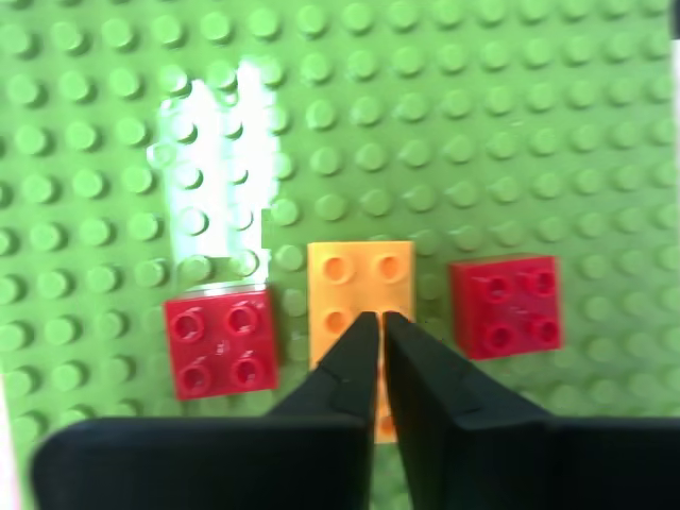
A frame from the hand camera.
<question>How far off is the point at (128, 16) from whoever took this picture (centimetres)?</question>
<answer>around 14.0 cm</answer>
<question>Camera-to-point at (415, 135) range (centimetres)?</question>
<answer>around 15.0 cm</answer>
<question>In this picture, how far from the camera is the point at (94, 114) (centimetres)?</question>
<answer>around 14.1 cm</answer>
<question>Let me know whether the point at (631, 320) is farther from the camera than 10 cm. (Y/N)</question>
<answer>Y</answer>
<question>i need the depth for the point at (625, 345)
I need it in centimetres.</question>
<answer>around 16.2 cm</answer>
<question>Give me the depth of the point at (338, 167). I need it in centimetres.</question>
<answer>around 14.8 cm</answer>
